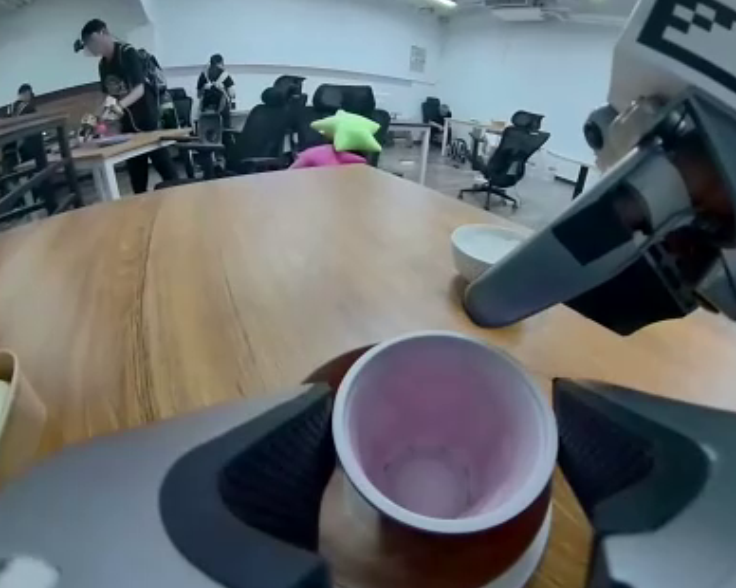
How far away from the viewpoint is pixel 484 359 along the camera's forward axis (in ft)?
0.308

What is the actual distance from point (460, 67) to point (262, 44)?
13.083ft

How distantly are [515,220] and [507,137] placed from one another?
857mm

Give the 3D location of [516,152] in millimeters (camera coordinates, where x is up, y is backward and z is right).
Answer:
(1379, -2282, 1399)

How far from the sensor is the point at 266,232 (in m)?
0.413

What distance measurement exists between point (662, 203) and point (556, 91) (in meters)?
5.780

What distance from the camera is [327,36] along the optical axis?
4.130m

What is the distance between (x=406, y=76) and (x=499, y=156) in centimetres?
442.6

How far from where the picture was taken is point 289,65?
4.248 metres

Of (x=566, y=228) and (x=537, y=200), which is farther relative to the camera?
(x=537, y=200)

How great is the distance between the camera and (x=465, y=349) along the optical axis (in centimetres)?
9.6

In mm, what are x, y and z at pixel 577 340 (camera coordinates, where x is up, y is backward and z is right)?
(-50, -216, 187)

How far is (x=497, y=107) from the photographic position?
446.9 cm

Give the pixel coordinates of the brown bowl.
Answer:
(414, 564)

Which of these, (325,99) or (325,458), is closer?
(325,458)

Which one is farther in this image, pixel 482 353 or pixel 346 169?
pixel 346 169

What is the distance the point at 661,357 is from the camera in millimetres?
180

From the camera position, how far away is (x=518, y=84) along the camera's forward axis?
12.975 ft
